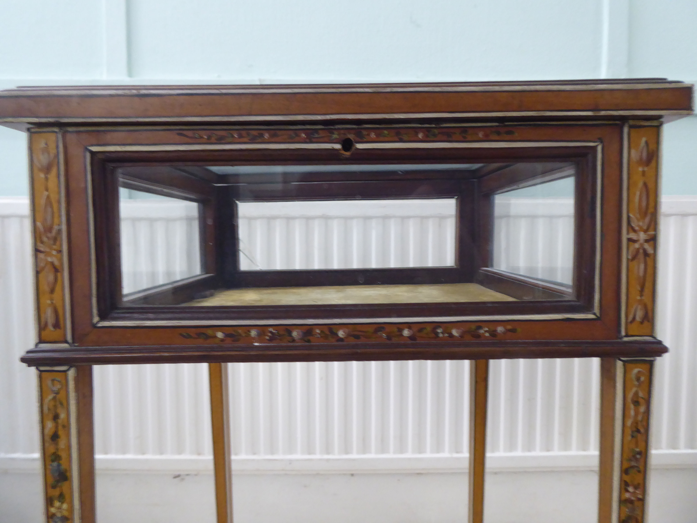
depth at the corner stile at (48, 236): 0.423 m
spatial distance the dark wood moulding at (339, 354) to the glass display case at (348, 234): 0.125 m
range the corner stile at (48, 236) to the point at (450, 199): 0.338 m
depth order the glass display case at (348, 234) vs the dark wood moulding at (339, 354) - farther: the glass display case
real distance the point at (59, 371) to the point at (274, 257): 0.201 m
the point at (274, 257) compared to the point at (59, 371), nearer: the point at (59, 371)
